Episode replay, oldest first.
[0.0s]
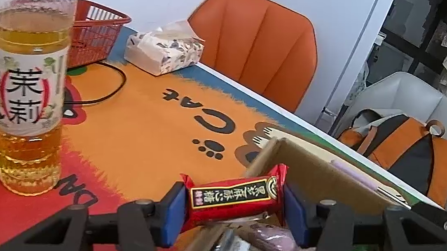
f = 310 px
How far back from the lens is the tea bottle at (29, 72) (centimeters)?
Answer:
Roughly 17.2cm
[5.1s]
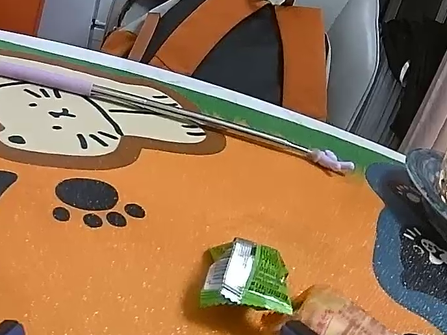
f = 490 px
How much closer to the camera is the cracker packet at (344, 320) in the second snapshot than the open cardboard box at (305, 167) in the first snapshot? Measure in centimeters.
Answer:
5.9cm
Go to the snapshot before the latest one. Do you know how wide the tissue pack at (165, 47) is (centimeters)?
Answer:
Roughly 8.4cm
